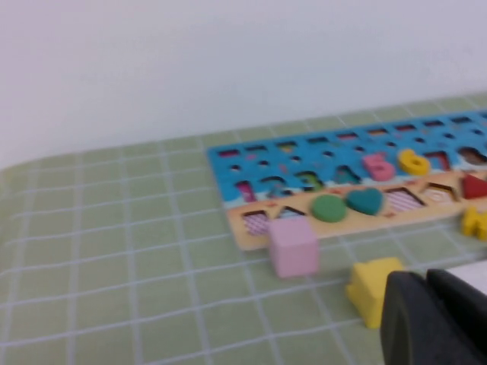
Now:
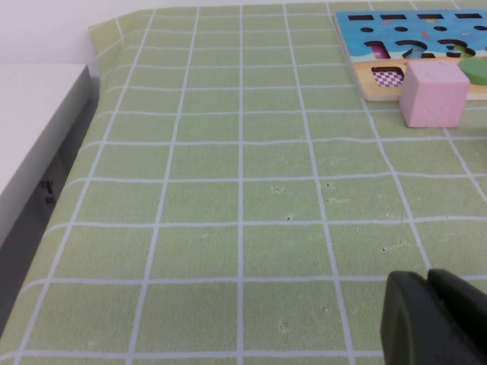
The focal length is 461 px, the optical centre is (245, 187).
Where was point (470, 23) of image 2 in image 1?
[319, 149]
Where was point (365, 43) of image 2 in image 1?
[235, 184]
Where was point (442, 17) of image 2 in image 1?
[296, 145]
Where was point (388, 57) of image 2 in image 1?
[255, 199]
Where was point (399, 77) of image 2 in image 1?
[265, 219]
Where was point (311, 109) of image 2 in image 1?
[196, 269]
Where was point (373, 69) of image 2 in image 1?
[243, 215]
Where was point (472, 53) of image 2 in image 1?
[322, 184]
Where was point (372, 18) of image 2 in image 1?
[239, 153]
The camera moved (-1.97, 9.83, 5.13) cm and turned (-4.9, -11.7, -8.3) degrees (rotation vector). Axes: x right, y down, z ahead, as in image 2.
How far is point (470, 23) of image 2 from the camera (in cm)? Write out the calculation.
Same point in image 1: (319, 149)
Lens distortion: small
With the camera's turn undone = (319, 149) rotated by (4.9, 11.7, 8.3) degrees = (429, 125)
Parallax in y = 125 - 23 = 102 px
Pixels from centre = 125 - 187 = -62 px
Depth = (focal length * move down - pixels from centre * move ahead) / parallax = (461 * 9.83 - (-62) * 5.13) / 102 = (4531.63 - (-318.06)) / 102 = 4849.69 / 102 = 47.5 cm
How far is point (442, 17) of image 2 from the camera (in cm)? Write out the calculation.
Same point in image 1: (296, 145)
Lens distortion: small
With the camera's turn undone = (296, 145) rotated by (4.9, 11.7, 8.3) degrees = (405, 117)
Parallax in y = 117 - 17 = 100 px
Pixels from centre = 117 - 187 = -70 px
Depth = (focal length * move down - pixels from centre * move ahead) / parallax = (461 * 9.83 - (-70) * 5.13) / 100 = (4531.63 - (-359.1)) / 100 = 4890.73 / 100 = 48.9 cm
